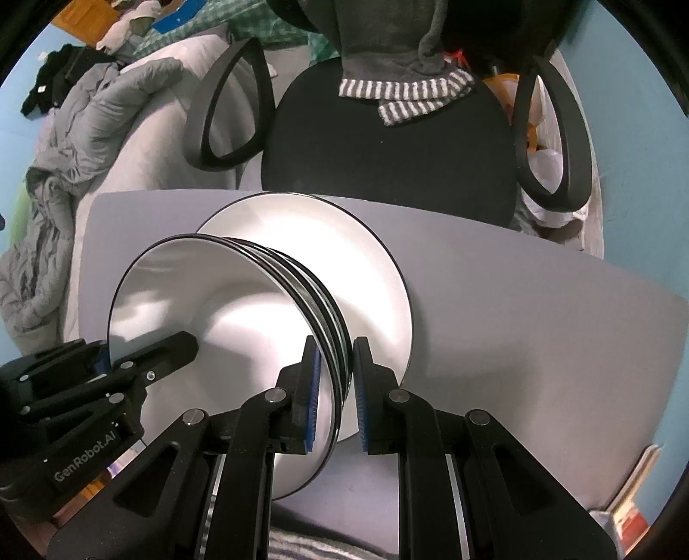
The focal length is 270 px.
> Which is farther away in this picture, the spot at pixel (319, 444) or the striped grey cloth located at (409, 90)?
the striped grey cloth located at (409, 90)
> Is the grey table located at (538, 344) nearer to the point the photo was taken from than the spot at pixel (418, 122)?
yes
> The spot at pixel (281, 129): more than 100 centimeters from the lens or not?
no
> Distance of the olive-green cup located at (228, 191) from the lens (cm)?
not visible
